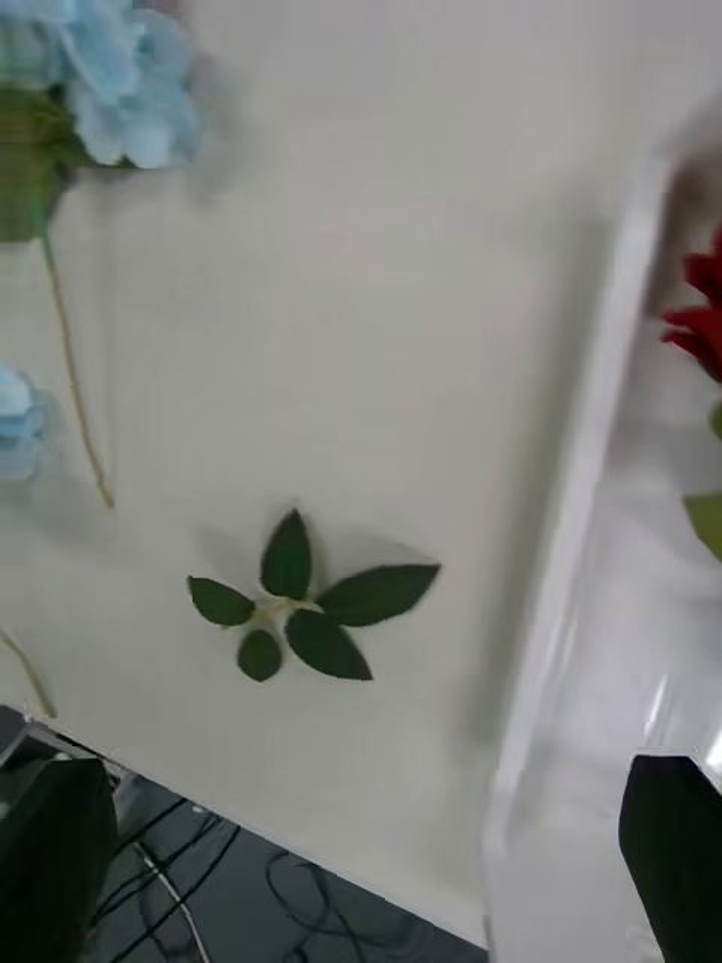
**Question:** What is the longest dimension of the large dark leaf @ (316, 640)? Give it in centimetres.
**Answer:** About 5.4 cm.

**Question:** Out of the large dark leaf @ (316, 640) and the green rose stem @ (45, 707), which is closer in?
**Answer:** The large dark leaf.

